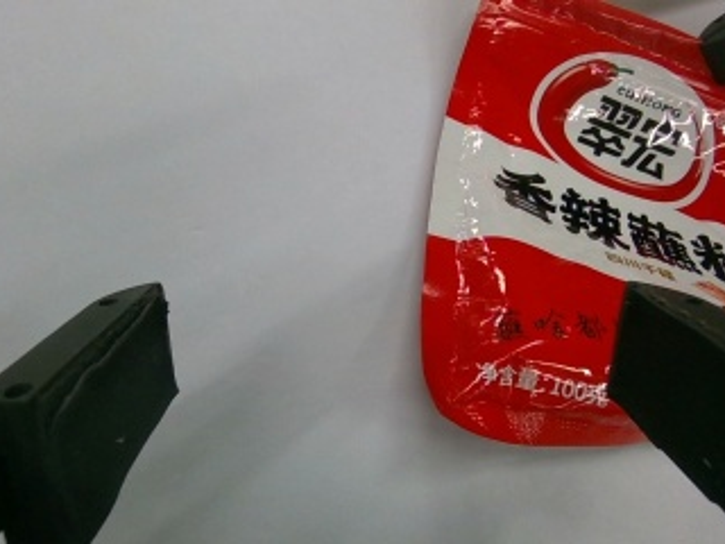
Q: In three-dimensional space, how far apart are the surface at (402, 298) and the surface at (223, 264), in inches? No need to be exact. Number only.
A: 2
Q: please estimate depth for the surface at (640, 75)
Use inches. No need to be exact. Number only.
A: 9
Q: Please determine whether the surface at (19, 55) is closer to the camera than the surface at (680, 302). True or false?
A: False
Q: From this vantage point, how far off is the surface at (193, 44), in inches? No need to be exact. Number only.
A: 7
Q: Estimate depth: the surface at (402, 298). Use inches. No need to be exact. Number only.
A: 6
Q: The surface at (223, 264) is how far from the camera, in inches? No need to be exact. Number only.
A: 6
